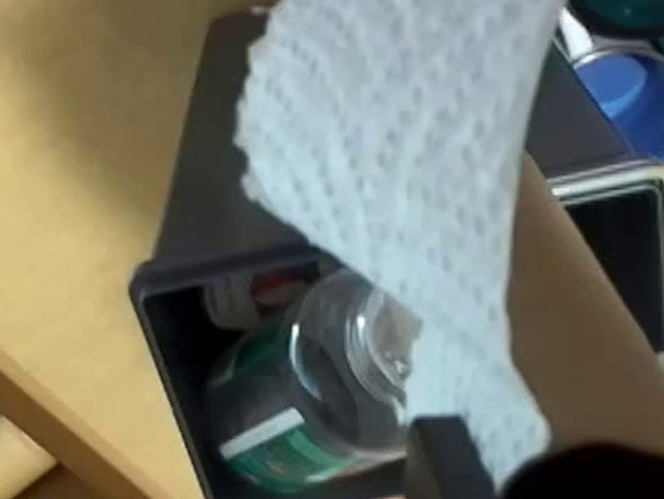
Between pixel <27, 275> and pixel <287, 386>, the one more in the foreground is pixel <287, 386>.
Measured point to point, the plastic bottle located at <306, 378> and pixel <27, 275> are 500 mm apart.
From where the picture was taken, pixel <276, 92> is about 184 mm away.
